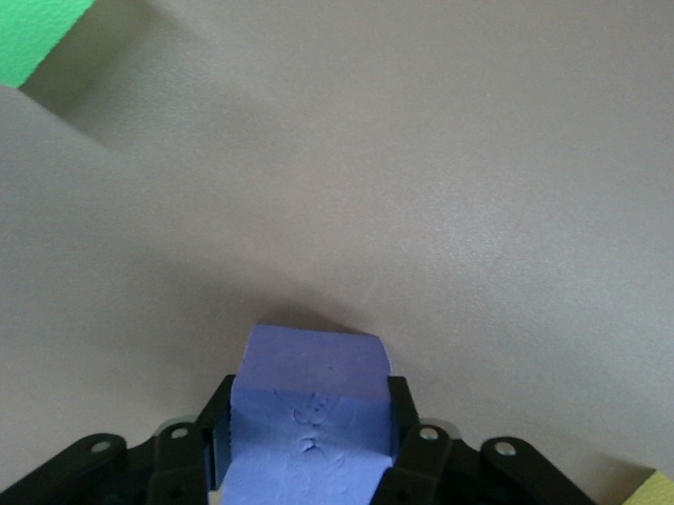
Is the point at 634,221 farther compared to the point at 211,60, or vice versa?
the point at 634,221

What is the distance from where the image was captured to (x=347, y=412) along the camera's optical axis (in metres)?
0.134

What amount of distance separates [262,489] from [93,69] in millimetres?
172

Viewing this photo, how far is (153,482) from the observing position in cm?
8.7

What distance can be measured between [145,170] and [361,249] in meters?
0.098

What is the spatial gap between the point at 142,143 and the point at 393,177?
0.106m

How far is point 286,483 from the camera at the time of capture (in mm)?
135

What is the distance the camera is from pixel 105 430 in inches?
7.48

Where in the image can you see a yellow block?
[654,490]

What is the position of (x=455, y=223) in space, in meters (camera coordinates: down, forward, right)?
(-0.015, 0.183, 0.052)

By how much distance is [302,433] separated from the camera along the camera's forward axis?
134 mm

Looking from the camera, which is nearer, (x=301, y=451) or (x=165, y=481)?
(x=165, y=481)

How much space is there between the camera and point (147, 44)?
0.533 ft

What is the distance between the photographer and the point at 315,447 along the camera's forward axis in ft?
0.441

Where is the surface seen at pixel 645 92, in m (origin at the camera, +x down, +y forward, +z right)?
(-0.073, 0.178, 0.134)

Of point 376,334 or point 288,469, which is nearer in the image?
point 288,469

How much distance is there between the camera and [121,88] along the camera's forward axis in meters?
0.165

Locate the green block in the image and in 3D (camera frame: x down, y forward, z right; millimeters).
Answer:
(37,37), at (-82, 151, -113)

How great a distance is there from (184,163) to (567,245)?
17.5cm
